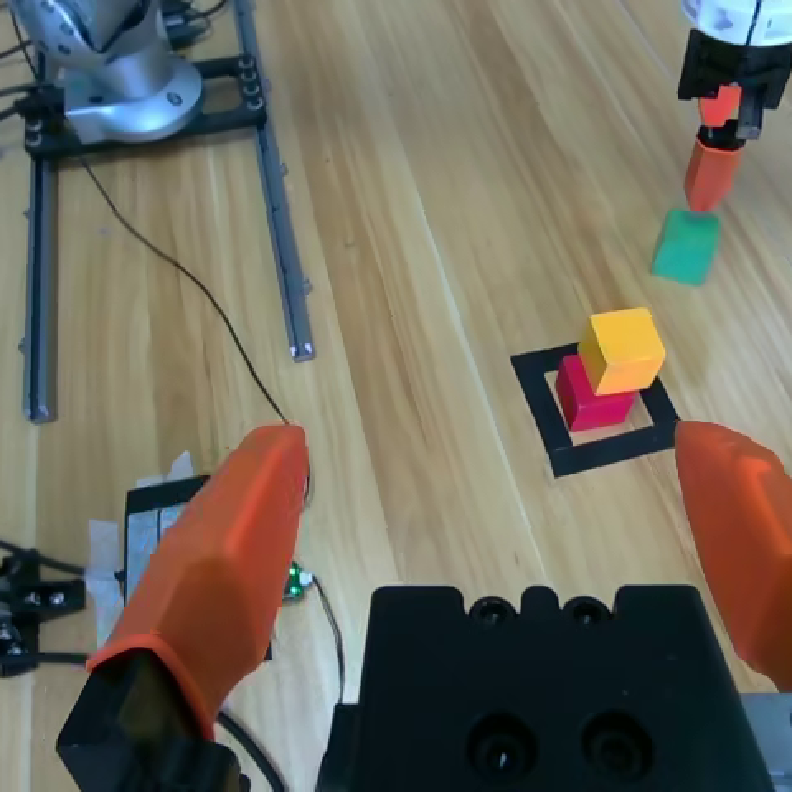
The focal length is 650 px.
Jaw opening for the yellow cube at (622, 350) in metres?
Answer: Around 0.052 m
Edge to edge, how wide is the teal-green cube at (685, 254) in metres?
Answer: Around 0.042 m
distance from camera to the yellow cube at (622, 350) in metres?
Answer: Around 0.399 m
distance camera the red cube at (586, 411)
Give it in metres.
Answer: Around 0.436 m
